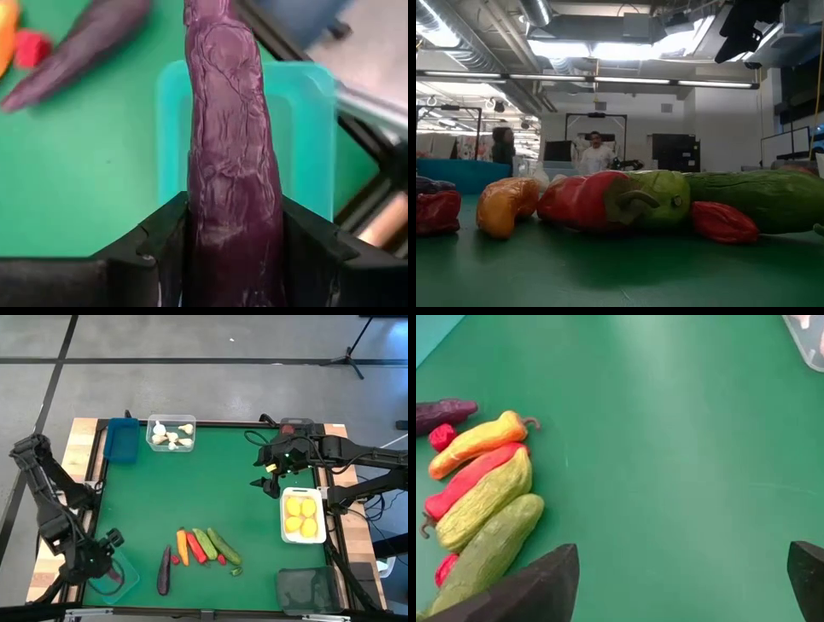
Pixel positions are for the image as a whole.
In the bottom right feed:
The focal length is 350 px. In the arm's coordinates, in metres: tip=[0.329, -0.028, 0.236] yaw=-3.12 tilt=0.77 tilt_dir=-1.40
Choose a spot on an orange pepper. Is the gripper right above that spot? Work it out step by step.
Orange pepper: pixel (477, 441)
Where the gripper would land: (692, 618)
Offset right in the picture ≈ -0.229 m
Offset up in the picture ≈ 0.186 m
Picture right, in the arm's axes = (cos(yaw), sin(yaw)) = (cos(-3.12), sin(-3.12)) = (-1.000, -0.022)
Picture up, in the arm's axes = (-sin(yaw), cos(yaw)) = (0.022, -1.000)
Move = offset right × picture right + offset up × picture up = -0.229 × (-1.000, -0.022) + 0.186 × (0.022, -1.000) = (0.233, -0.181) m
Target = tip + move = (0.329, -0.028) + (0.233, -0.181) = (0.562, -0.209) m
Length of the move = √(0.233² + (-0.181)²) = 0.295 m
Lined up (within 0.02 m)? 0.295 ≥ 0.02, so no
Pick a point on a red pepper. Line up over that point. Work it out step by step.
Red pepper: pixel (466, 480)
Where the gripper would land: (692, 618)
Offset right in the picture ≈ -0.231 m
Offset up in the picture ≈ 0.138 m
Picture right, in the arm's axes = (cos(yaw), sin(yaw)) = (cos(-3.12), sin(-3.12)) = (-1.000, -0.022)
Picture up, in the arm's axes = (-sin(yaw), cos(yaw)) = (0.022, -1.000)
Move = offset right × picture right + offset up × picture up = -0.231 × (-1.000, -0.022) + 0.138 × (0.022, -1.000) = (0.234, -0.133) m
Target = tip + move = (0.329, -0.028) + (0.234, -0.133) = (0.563, -0.161) m
Length of the move = √(0.234² + (-0.133)²) = 0.269 m
Lined up before moving (within 0.02 m)? 0.269 ≥ 0.02, so no
